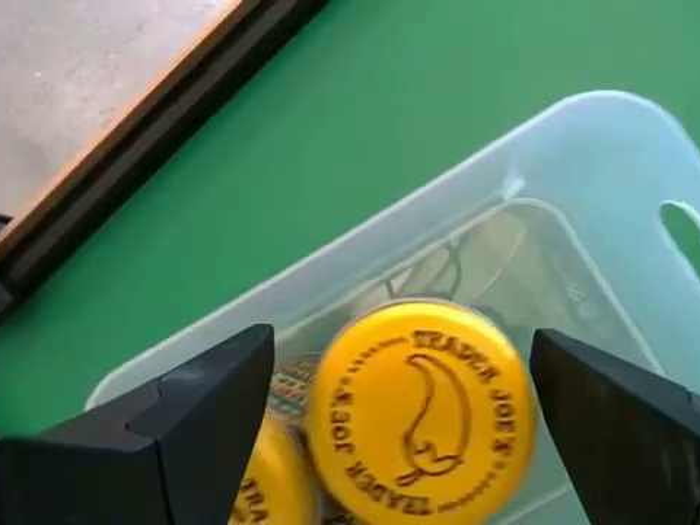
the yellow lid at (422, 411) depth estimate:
3.7 in
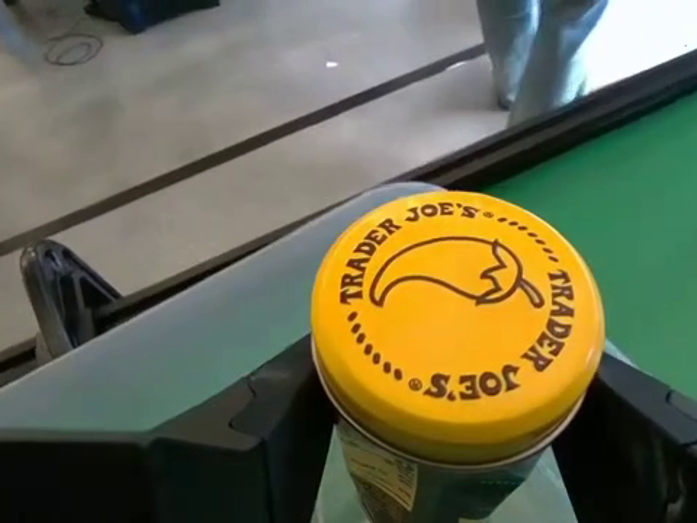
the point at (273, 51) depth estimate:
75.8 in
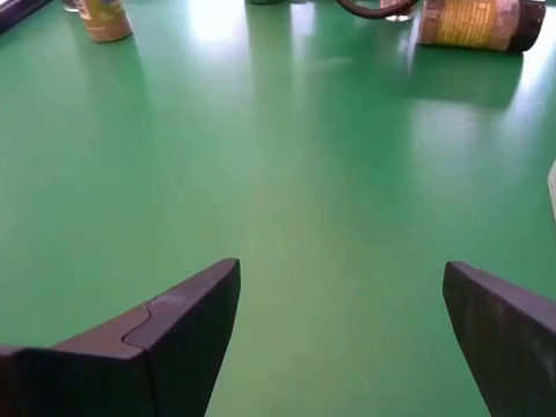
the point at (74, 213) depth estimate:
9.8 in
